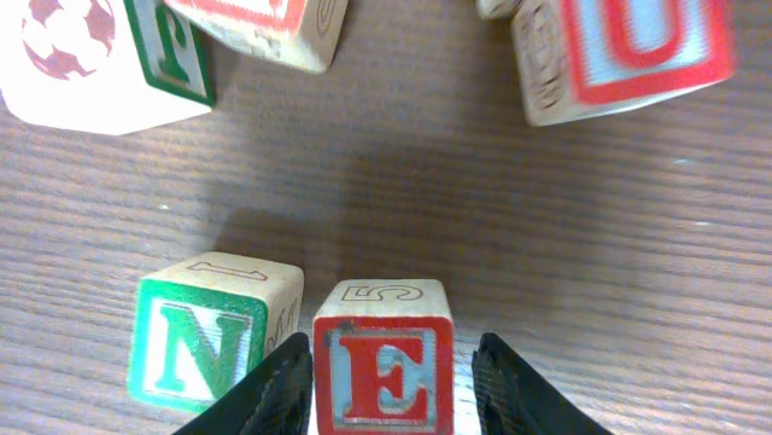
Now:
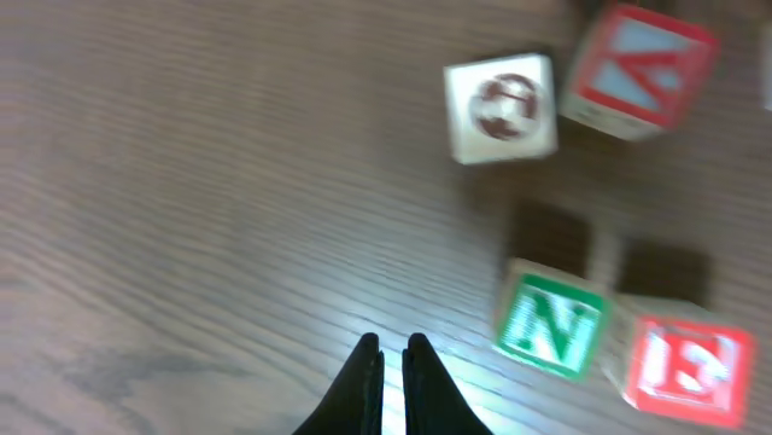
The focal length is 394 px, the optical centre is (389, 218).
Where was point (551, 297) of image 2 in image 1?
[187, 311]
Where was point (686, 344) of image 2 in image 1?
[376, 348]
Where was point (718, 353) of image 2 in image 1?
[416, 352]
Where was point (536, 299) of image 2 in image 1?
[167, 316]
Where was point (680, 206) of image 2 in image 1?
[402, 152]
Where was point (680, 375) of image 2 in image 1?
[375, 390]
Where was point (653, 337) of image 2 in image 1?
[334, 346]
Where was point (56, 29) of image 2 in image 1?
out of view
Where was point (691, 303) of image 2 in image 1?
[432, 279]
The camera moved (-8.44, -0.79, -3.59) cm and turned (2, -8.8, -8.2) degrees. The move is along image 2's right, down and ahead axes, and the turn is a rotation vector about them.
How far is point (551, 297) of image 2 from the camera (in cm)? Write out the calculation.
In image 1: (187, 311)
Lens distortion: small
With the camera's turn undone = (187, 311) rotated by (-2, 8.8, 8.2) degrees = (246, 295)
Shift in x = 246 − 551 = -305 px
Pixels from centre = 246 − 389 = -143 px
Depth = (focal length × move right − pixels from centre × move ahead) ÷ shift = (394 × (-8.44) − (-143) × (-3.59)) ÷ (-305) = (-3325.36 − 513.37) ÷ (-305) = -3838.73 ÷ (-305) = 12.6 cm
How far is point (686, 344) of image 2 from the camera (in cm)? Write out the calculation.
In image 1: (376, 348)
Lens distortion: small
With the camera's turn undone = (376, 348) rotated by (-2, 8.8, 8.2) degrees = (417, 365)
Shift in x = 417 − 686 = -269 px
Pixels from centre = 417 − 389 = 28 px
Depth = (focal length × move right − pixels from centre × move ahead) ÷ shift = (394 × (-8.44) − 28 × (-3.59)) ÷ (-269) = (-3325.36 − (-100.52)) ÷ (-269) = -3224.84 ÷ (-269) = 12.0 cm
